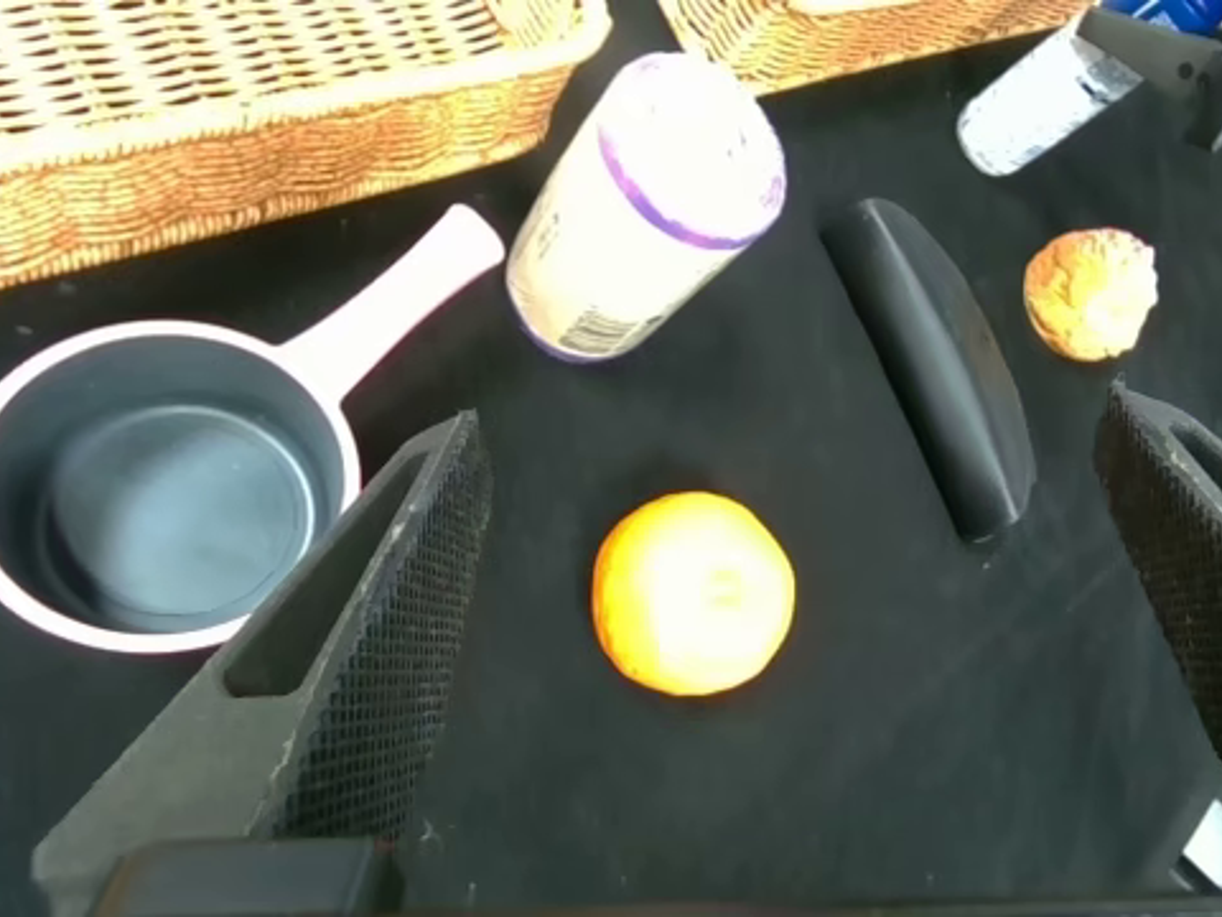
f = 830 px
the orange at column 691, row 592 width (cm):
7
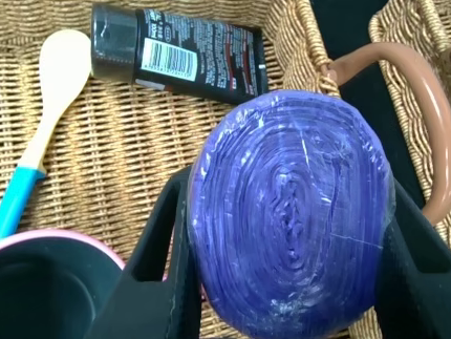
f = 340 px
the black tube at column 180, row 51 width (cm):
5
